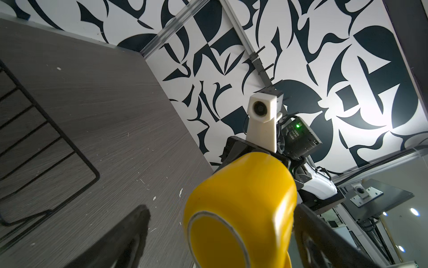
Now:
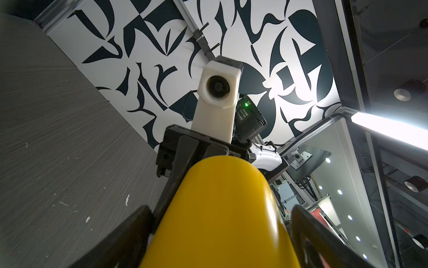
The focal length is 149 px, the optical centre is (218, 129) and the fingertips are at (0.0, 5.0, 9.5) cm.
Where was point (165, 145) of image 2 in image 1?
[227, 147]
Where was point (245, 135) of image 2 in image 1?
[297, 153]
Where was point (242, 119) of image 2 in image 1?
[294, 138]
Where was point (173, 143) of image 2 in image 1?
[231, 146]
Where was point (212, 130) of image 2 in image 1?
[260, 140]
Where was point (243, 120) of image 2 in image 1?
[294, 139]
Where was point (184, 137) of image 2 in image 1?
[238, 142]
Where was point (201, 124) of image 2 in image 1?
[252, 136]
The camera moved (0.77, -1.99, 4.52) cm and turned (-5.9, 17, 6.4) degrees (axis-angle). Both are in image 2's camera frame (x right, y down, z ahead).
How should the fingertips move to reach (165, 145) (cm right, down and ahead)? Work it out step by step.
In image 1: (227, 147)
Lens distortion: small
Corrected for the turn = (227, 147) rotated by (5.9, -17, -6.4) degrees = (183, 133)
Disparity in x = 183 − 165 = 18 px
Pixels from centre = 183 − 218 = -35 px
Depth = (focal length × move right − pixels from centre × move ahead) / disparity = (149 × 0.77 − (-35) × 4.52) / 18 = (114.73 − (-158.2)) / 18 = 272.93 / 18 = 15.2 cm
Right of the camera = (x − centre x) × depth / focal length = (165 − 218) × 15.2 / 149 = -5.4 cm
Down from the camera = (y − centre y) × depth / focal length = (145 − 129) × 15.2 / 149 = 1.6 cm
Offset = (right, down, depth) − fingertips = (-5.4, 1.6, 15.2) − (0.0, 5.0, 9.5) = (-5.4, -3.4, 5.7) cm
Between the fingers? no
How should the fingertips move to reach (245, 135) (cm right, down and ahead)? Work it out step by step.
In image 1: (297, 153)
Lens distortion: small
Corrected for the turn = (297, 153) rotated by (5.9, -17, -6.4) degrees = (248, 130)
Disparity in y = 130 − 135 = -5 px, too small to triangulate
Depth ≈ 23.4 cm
Right of the camera = (x − centre x) × depth / focal length = (245 − 218) × 23.4 / 149 = 4.2 cm
Down from the camera = (y − centre y) × depth / focal length = (135 − 129) × 23.4 / 149 = 0.9 cm
Offset = (right, down, depth) − fingertips = (4.2, 0.9, 23.4) − (0.0, 5.0, 9.5) = (4.2, -4.1, 13.9) cm
Between the fingers? no
